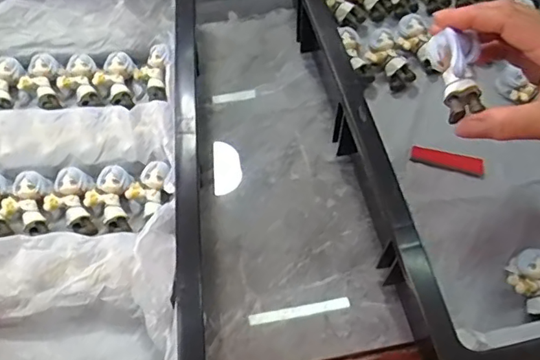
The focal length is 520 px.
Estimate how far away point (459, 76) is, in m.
0.328
